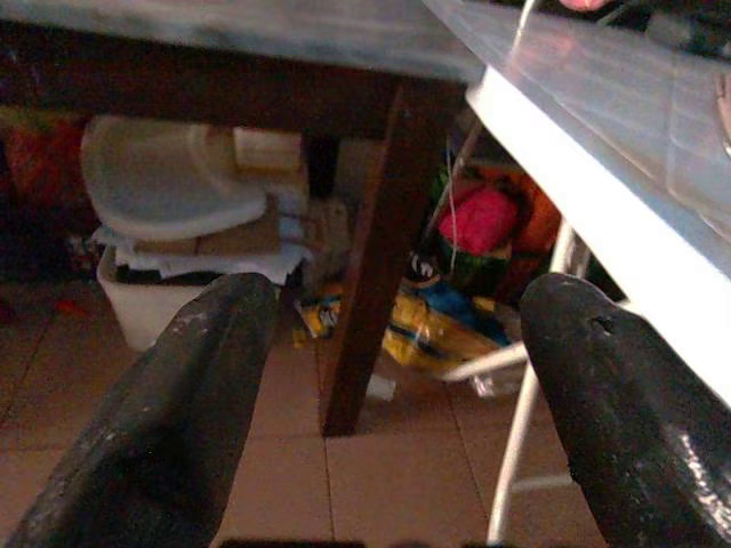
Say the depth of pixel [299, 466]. Pixel [299, 466] sits about 32.2 inches away.
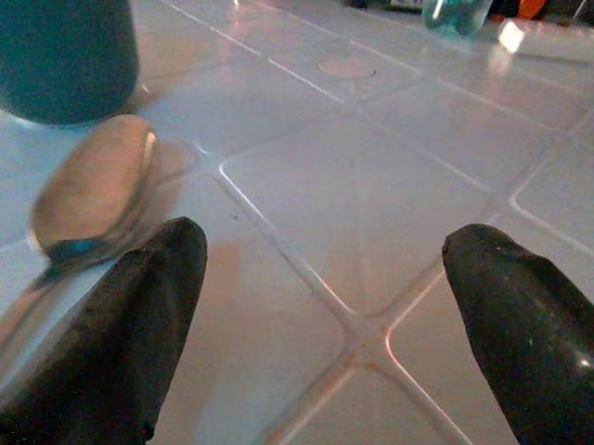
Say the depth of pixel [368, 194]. Pixel [368, 194] sits about 6.6 inches away.
